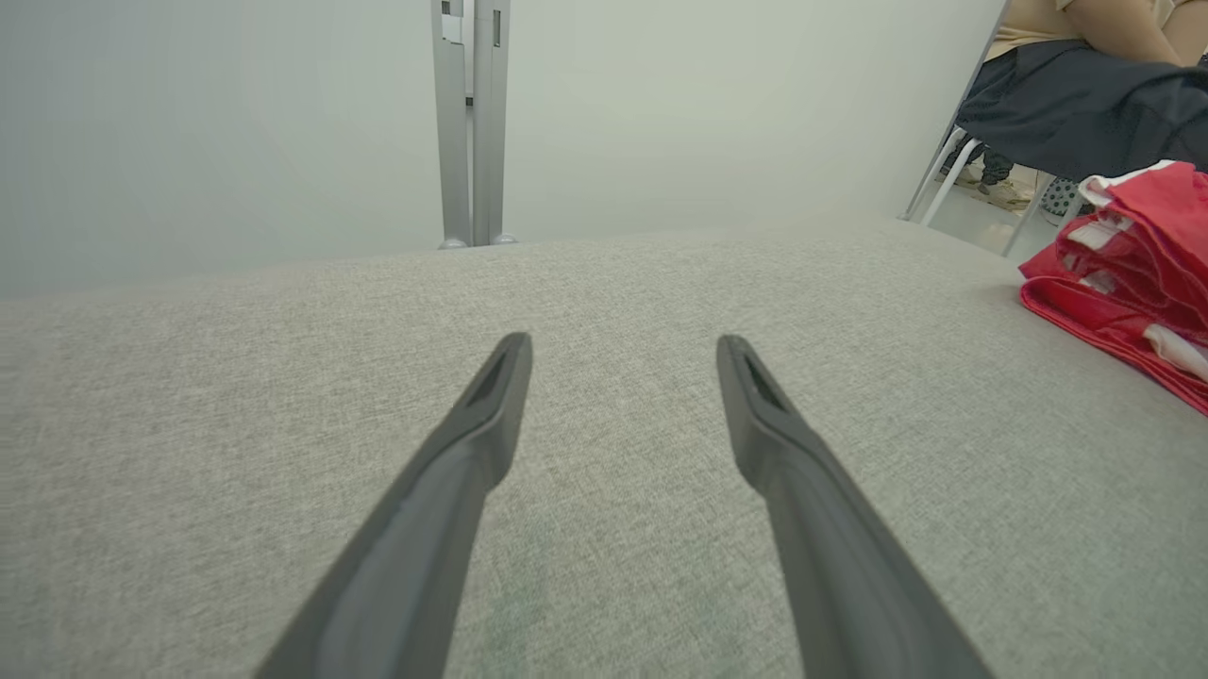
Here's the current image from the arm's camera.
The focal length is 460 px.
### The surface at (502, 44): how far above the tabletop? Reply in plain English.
It's 3.8 inches up.

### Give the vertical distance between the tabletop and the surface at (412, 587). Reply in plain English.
Its height is 2.7 inches.

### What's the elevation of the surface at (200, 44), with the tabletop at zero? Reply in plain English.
Its height is 2.9 inches.

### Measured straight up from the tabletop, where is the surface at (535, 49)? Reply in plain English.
It's 3.8 inches up.

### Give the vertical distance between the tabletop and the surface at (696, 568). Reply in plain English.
Its height is 0.0 inches.

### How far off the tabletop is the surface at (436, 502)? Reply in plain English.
It's 2.8 inches up.

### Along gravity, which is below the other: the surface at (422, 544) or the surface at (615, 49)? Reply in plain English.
It's the surface at (422, 544).

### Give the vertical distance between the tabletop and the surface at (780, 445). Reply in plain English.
It's 3.0 inches up.

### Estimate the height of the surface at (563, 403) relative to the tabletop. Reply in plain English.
It's 0.0 inches up.

